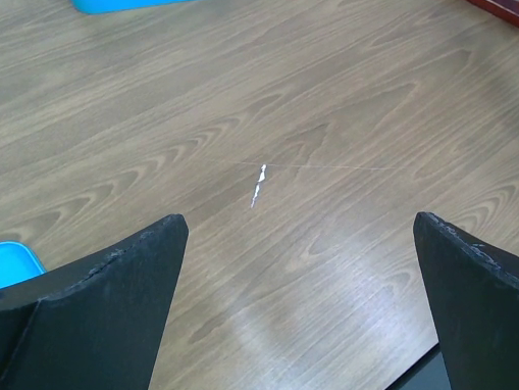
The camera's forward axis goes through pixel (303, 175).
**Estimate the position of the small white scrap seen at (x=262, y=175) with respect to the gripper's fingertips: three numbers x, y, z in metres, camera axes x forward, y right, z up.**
(0.270, -0.041, 0.018)

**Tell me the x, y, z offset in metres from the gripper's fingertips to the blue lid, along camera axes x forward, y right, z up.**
(0.191, -0.256, -0.059)

